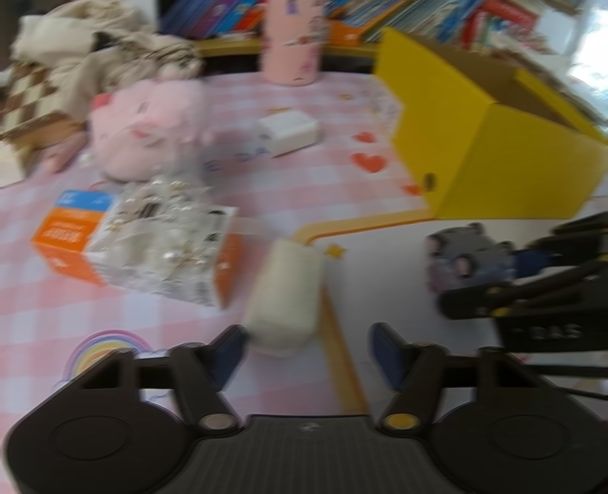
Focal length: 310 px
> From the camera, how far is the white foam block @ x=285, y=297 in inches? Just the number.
6
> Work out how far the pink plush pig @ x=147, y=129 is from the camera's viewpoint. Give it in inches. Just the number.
6
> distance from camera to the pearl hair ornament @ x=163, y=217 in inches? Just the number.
6
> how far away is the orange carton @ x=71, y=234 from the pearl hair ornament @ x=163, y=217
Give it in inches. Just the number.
3
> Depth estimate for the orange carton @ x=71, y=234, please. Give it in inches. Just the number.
6
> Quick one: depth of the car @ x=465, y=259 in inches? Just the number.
6
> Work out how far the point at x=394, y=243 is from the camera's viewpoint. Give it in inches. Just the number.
9
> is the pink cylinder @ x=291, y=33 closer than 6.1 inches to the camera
no
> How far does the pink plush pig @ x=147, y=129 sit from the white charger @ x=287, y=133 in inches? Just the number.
6
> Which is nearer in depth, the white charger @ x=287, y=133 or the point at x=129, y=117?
point at x=129, y=117
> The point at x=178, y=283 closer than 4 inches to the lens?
no
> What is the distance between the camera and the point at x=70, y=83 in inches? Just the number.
9
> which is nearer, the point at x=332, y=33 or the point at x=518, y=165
point at x=518, y=165
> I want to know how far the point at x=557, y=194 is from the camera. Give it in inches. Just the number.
10
